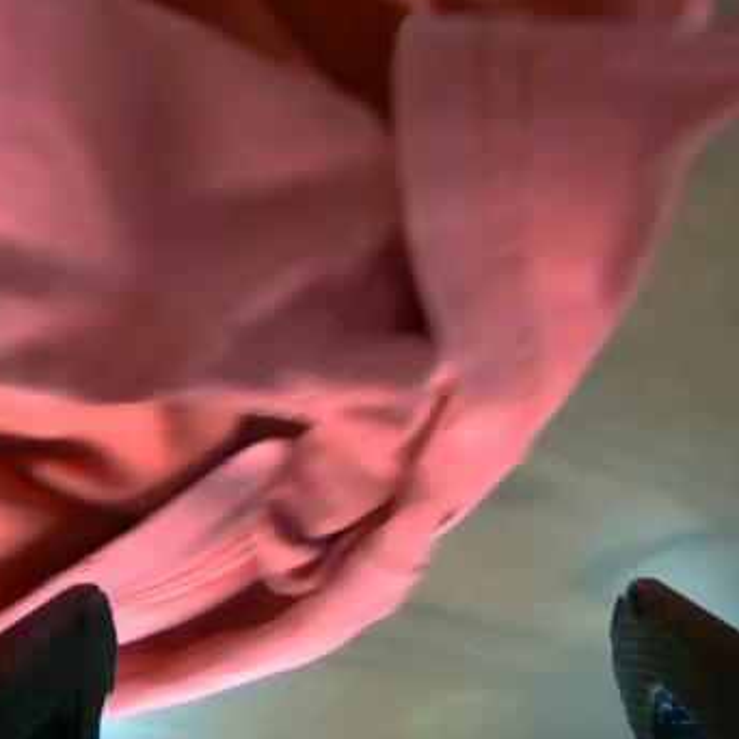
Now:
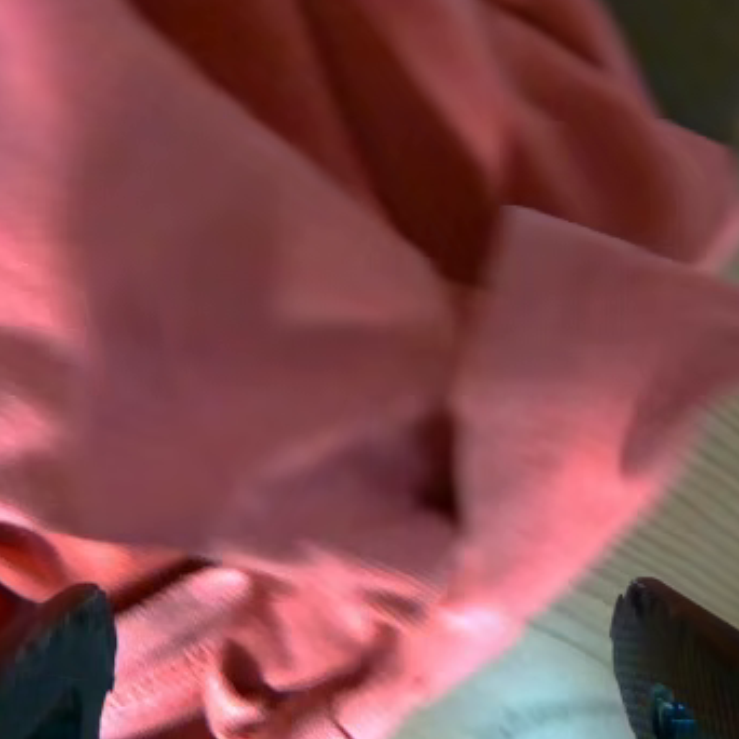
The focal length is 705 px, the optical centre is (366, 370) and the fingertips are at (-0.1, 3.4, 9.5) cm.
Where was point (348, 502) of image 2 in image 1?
[323, 337]
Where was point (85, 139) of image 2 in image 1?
out of view
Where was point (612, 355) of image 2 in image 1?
[543, 137]
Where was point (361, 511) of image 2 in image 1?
[337, 342]
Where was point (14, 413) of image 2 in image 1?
[3, 312]
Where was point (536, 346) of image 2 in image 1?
[460, 145]
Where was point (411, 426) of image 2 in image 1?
[369, 257]
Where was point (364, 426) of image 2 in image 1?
[322, 264]
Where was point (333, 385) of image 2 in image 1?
[287, 234]
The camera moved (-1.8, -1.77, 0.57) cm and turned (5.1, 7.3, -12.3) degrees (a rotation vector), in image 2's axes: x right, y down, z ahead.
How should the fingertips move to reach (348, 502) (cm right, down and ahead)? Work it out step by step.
Same point in image 1: (323, 337)
Lens distortion: small
Corrected for the turn = (323, 337) rotated by (-5.1, -7.3, 12.3) degrees = (234, 381)
Parallax in y = 381 - 502 = -121 px
Pixels from centre = 381 - 370 = 11 px
Depth = (focal length * move down - pixels from centre * move ahead) / parallax = (705 * (-1.77) - 11 * 0.57) / (-121) = (-1247.85 - 6.27) / (-121) = -1254.12 / (-121) = 10.4 cm
Right of the camera = (x - centre x) * depth / focal length = (348 - 366) * 10.4 / 705 = -0.3 cm
Down from the camera = (y - centre y) * depth / focal length = (502 - 370) * 10.4 / 705 = 1.9 cm
Offset = (right, down, depth) - fingertips = (-0.3, 1.9, 10.4) - (-0.1, 3.4, 9.5) = (-0.2, -1.5, 0.9) cm
Between the fingers? maybe
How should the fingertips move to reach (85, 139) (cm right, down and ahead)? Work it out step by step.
Same point in image 1: out of view, so can't triangulate
Estimated depth: about 8.6 cm
Right of the camera = (x - centre x) * depth / focal length = (85 - 366) * 8.6 / 705 = -3.4 cm
Down from the camera = (y - centre y) * depth / focal length = (139 - 370) * 8.6 / 705 = -2.8 cm
Offset = (right, down, depth) - fingertips = (-3.4, -2.8, 8.6) - (-0.1, 3.4, 9.5) = (-3.3, -6.2, -0.9) cm
Between the fingers? no
